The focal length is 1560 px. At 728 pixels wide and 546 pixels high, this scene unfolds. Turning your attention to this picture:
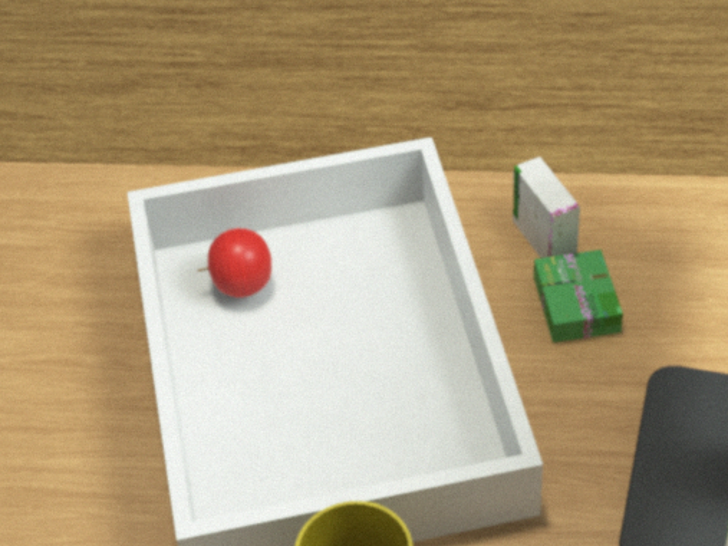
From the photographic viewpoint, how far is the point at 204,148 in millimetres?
2907

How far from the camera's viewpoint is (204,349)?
1460 mm

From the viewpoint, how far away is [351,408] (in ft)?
4.607

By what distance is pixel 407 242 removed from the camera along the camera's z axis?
1.537m

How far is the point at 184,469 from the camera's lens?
130.1 cm

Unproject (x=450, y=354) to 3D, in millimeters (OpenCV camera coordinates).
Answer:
(80, 75, 1440)

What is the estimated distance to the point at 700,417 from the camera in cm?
136.7

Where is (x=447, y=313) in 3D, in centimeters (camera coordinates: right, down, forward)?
(7.9, 3.9, 147.2)

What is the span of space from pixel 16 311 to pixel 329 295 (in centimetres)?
30.3

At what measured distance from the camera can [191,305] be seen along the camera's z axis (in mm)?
1498

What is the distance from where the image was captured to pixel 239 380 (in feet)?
4.704

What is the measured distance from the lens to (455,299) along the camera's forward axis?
148.0 cm

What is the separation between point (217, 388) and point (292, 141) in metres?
1.519

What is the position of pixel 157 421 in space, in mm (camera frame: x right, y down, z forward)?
(-186, 134, 1411)
